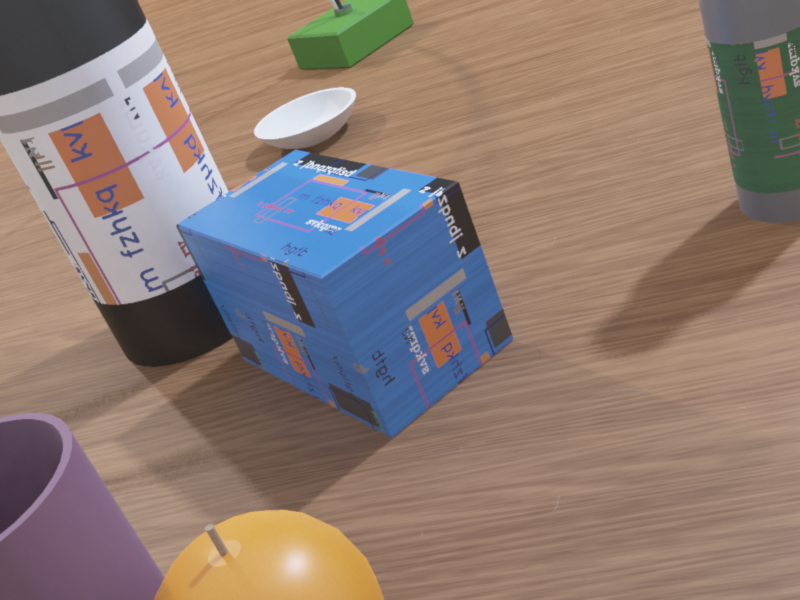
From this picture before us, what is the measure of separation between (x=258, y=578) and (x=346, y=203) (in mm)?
188

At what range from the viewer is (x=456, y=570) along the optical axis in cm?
34.7

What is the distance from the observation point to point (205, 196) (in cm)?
51.7

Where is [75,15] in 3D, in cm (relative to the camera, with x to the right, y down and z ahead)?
(-14.2, -12.4, 45.6)

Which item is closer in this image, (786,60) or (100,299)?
(786,60)

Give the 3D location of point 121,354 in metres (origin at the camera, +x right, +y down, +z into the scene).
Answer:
(-0.151, 0.030, 0.566)

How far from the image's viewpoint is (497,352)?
0.446 m

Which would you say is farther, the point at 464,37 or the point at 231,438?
the point at 464,37

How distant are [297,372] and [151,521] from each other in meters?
0.088

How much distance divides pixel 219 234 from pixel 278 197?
32 mm

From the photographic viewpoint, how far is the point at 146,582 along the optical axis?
0.332 metres

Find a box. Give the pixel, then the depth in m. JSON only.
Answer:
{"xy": [351, 283], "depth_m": 0.391}

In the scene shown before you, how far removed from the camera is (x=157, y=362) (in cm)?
53.9

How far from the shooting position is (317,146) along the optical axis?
736mm

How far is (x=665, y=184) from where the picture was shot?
20.45 inches

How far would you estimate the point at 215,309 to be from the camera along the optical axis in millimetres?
529

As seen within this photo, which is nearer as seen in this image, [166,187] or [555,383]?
[555,383]

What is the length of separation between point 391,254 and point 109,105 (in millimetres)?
164
